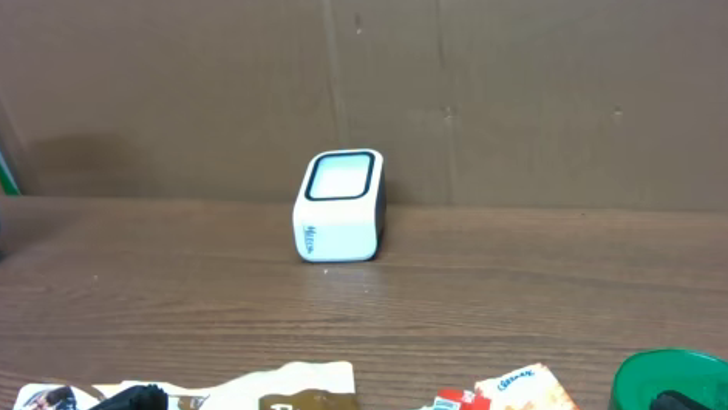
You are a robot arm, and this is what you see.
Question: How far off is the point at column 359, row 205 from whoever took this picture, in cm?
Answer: The point at column 359, row 205 sits about 52.8 cm away.

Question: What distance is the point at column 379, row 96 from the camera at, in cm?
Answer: 63.3 cm, roughly.

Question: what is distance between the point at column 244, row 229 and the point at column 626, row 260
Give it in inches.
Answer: That's roughly 18.0 in.

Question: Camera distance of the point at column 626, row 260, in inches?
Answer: Roughly 18.2 in.

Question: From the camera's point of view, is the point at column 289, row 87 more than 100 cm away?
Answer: No

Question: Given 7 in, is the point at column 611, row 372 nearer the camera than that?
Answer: No

